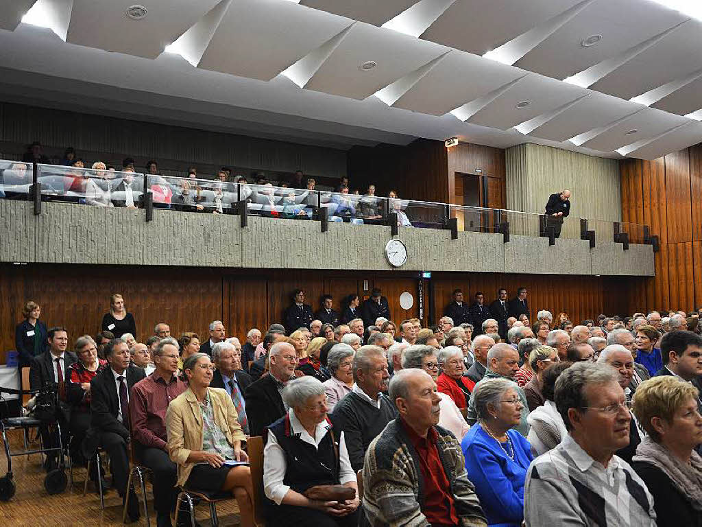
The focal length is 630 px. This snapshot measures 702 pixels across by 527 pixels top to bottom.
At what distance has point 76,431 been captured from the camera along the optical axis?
576 cm

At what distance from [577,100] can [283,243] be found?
8.08 meters

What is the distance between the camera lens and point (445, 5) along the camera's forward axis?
10422mm

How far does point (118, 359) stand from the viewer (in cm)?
536

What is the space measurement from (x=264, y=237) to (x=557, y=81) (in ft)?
24.7

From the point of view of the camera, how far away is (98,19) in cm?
937

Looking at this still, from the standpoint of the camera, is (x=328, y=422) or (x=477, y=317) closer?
(x=328, y=422)

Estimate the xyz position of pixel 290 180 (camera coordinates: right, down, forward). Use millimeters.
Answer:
(-1339, -1838, 13820)

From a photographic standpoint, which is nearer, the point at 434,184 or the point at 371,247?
the point at 371,247

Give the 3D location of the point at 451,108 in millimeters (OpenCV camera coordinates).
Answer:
(2171, -3356, 13539)

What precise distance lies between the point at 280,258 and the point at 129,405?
6.88 meters

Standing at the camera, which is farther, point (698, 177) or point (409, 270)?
point (698, 177)

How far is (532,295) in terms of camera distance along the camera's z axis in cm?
1669

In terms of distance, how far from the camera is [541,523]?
7.04 ft

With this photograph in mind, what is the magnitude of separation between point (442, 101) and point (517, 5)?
3113 millimetres

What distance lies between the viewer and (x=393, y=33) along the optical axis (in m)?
11.2

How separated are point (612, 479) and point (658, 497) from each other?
1.00 feet

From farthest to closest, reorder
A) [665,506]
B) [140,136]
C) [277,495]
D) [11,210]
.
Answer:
[140,136] → [11,210] → [277,495] → [665,506]

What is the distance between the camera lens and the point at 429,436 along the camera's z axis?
297 cm

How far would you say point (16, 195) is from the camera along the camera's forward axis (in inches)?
356

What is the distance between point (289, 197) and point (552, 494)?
979cm

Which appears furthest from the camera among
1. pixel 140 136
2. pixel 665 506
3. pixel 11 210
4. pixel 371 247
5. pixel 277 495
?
pixel 140 136

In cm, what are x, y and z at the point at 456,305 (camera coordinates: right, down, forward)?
(246, 97, 1466)
